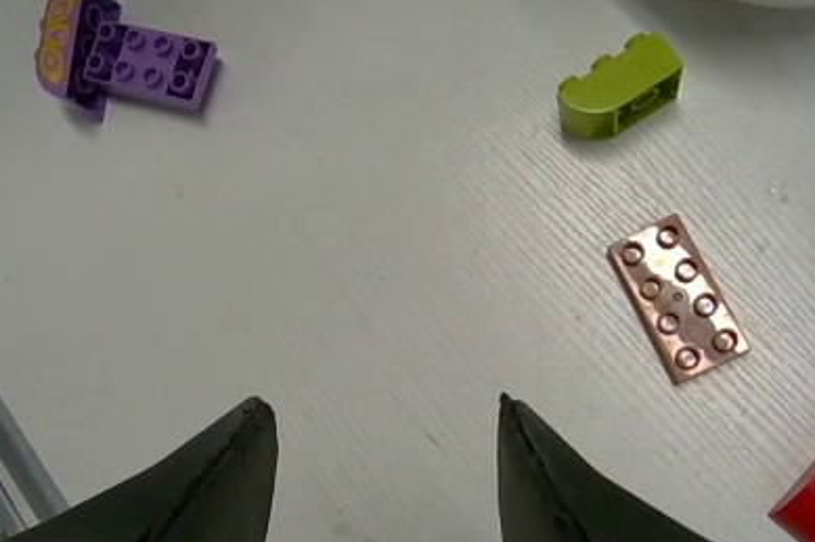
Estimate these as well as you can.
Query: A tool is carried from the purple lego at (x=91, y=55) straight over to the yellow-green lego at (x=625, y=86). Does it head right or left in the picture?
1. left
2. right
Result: 2
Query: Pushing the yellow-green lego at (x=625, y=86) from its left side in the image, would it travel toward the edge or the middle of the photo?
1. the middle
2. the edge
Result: 2
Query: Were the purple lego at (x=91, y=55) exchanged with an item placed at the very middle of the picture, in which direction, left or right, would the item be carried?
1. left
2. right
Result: 1
